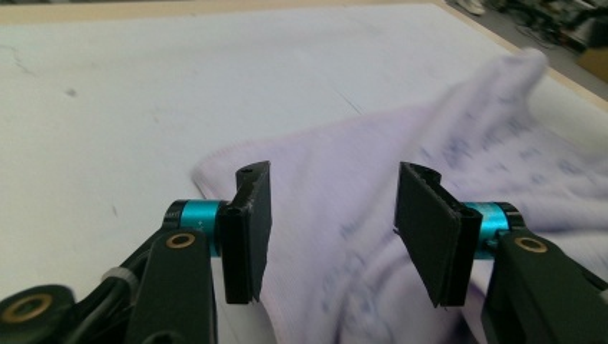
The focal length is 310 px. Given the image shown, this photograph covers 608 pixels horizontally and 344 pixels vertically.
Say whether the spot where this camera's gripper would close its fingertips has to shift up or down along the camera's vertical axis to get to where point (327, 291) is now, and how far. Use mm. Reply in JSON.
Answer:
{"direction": "down", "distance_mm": 53}

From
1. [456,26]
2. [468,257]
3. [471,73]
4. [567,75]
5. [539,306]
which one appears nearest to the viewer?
[539,306]

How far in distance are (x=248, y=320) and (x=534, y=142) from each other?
0.299m

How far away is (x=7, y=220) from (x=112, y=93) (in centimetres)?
10.1

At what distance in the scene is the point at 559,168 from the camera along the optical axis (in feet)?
0.885

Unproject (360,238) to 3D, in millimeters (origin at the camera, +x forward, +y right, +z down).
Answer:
(181, 33, 39)

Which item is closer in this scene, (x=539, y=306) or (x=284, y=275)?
(x=539, y=306)

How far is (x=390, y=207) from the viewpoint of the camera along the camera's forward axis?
202 millimetres

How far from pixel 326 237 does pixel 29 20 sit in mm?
282

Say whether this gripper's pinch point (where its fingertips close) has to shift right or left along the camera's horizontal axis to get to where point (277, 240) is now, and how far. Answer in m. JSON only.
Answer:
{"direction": "left", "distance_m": 0.024}

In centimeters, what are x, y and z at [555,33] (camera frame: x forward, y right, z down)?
(273.3, 222.4, -122.6)

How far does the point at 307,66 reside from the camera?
0.288 metres

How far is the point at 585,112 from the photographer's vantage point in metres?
0.366

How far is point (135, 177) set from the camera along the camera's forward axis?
0.173 metres

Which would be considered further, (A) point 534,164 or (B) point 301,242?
(A) point 534,164

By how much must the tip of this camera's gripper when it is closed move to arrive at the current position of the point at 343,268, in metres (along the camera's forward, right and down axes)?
(0.053, 0.011, 0.044)

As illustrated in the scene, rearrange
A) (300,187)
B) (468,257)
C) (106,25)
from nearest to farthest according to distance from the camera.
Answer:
1. (468,257)
2. (300,187)
3. (106,25)

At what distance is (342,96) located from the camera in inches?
10.62

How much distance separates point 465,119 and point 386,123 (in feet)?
0.231

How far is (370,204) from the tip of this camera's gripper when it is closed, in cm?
9.3

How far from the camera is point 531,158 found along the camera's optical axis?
269 mm

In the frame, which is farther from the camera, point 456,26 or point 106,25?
point 456,26

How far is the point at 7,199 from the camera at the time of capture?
0.490 feet

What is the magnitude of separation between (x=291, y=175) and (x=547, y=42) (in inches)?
131.65

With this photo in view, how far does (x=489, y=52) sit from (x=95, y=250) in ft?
1.596

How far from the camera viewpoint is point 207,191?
17.8 centimetres

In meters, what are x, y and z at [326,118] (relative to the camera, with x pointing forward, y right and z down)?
(0.246, 0.017, -0.042)
